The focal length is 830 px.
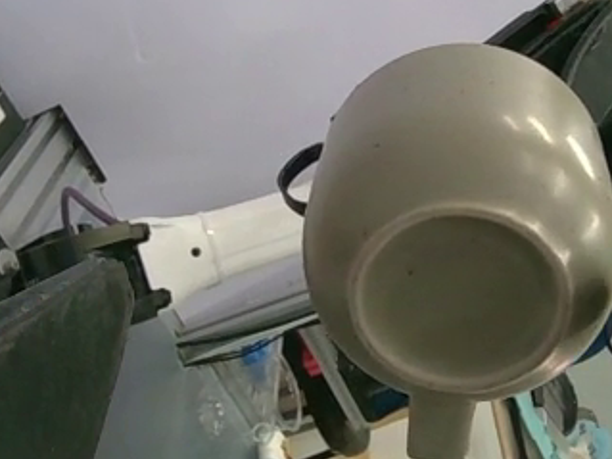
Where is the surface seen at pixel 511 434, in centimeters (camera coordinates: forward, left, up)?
(270.2, -67.8, -67.2)

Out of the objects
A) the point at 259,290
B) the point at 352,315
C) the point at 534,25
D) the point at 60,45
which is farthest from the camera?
the point at 259,290

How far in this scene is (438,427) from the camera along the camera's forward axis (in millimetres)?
171

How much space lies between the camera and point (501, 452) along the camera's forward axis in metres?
2.68

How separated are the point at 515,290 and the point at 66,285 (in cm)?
7.4

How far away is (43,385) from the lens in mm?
120

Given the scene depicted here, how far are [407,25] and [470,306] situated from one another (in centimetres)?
71.6

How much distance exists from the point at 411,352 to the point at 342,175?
35mm

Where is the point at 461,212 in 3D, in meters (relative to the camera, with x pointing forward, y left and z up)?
(0.138, -0.026, 0.003)

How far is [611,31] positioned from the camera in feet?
0.79

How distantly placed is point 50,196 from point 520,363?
709 millimetres

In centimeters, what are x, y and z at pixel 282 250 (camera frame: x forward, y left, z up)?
(61.7, 1.5, -1.5)

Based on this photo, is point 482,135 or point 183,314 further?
point 183,314

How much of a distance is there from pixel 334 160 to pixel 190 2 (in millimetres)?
683

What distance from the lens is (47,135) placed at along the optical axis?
0.83 meters

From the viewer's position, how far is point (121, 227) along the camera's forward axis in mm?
562

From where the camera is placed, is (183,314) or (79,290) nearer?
(79,290)

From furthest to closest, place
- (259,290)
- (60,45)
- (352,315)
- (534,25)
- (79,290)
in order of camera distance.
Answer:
(259,290) > (60,45) > (534,25) > (352,315) > (79,290)

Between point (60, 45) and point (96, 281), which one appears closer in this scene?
point (96, 281)

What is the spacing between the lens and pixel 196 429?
36.37 inches

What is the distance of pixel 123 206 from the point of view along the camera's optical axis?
0.93 m

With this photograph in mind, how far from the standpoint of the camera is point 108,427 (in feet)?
2.50
